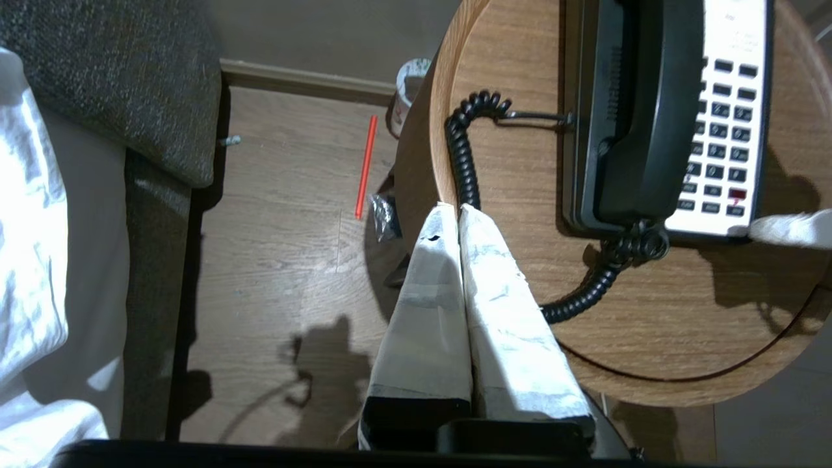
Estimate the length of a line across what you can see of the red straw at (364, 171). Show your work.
Actual span ≈ 23.8 cm
Opposite edges: (357, 218), (374, 115)
Span in pixels = √((374 − 357)² + (218 − 115)²) = 104 px
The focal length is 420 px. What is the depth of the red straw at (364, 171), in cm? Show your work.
Distance = focal length × actual span ÷ span in pixels = 420 × 23.8 ÷ 104 = 96.1 cm
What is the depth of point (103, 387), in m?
0.433
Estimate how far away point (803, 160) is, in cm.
37.8
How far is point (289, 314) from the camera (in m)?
0.838
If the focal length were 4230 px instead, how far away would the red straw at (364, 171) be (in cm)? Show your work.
Distance = focal length × actual span ÷ span in pixels = 4230 × 23.8 ÷ 104 = 968.0 cm
